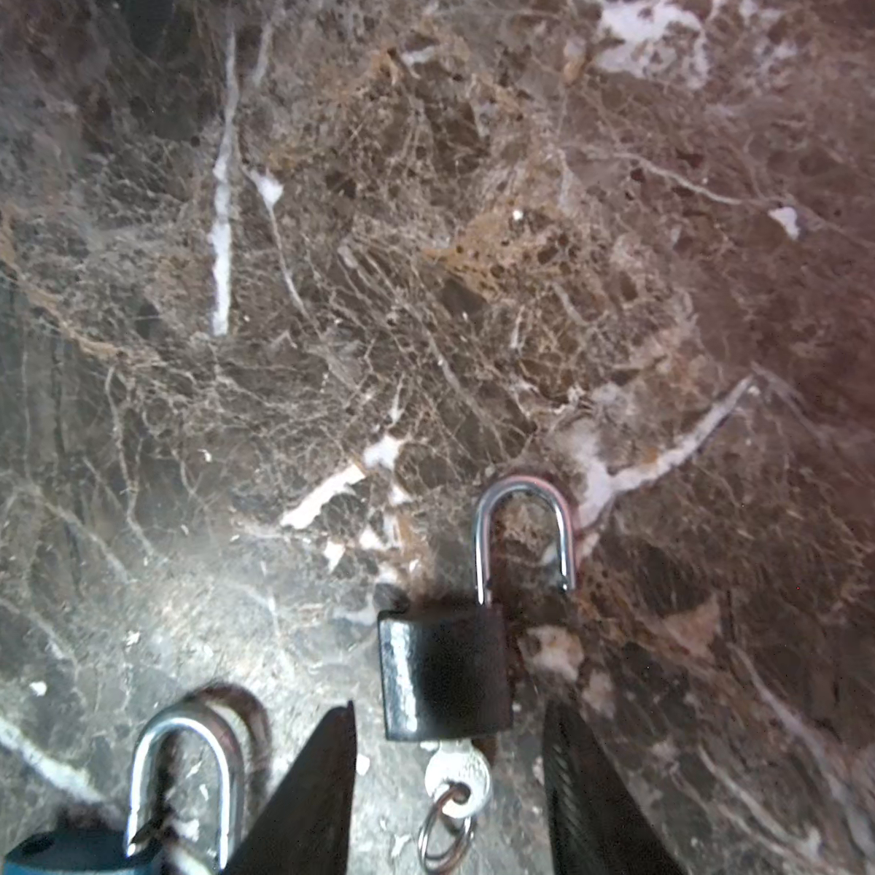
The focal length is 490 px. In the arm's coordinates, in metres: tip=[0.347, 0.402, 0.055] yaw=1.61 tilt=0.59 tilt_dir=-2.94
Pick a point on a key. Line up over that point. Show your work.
Key: at (459, 777)
Spot straight below the gripper: (450, 690)
Error right in the picture ≈ 0.001 m
Error up in the picture ≈ -0.022 m
Picture right, in the arm's axes = (cos(yaw), sin(yaw)) = (cos(1.61), sin(1.61)) = (-0.039, 0.999)
Picture up, in the arm's axes = (-sin(yaw), cos(yaw)) = (-0.999, -0.039)
Move = error right * picture right + error up * picture up = 0.001 * (-0.039, 0.999) + (-0.022) * (-0.999, -0.039) = (0.022, 0.002) m
Target = tip + move = (0.347, 0.402) + (0.022, 0.002) = (0.369, 0.404) m
Length of the move = sqrt(0.022^2 + 0.002^2) = 0.022 m
Already lined up (within 0.02 m)? 0.022 >= 0.02, so no
